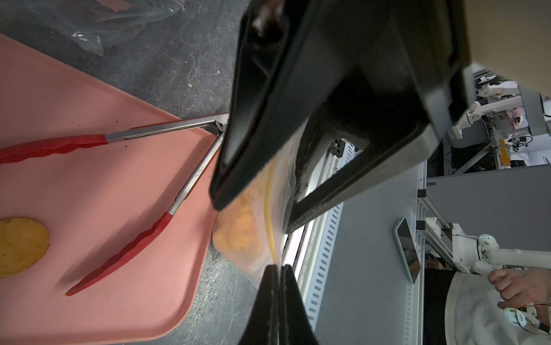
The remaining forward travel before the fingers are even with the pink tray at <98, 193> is 10.0 cm.
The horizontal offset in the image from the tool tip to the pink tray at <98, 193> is 18.1 cm to the left.
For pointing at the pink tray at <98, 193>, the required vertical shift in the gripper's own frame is down.
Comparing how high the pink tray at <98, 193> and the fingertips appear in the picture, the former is higher.
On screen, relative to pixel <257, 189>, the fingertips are lower.
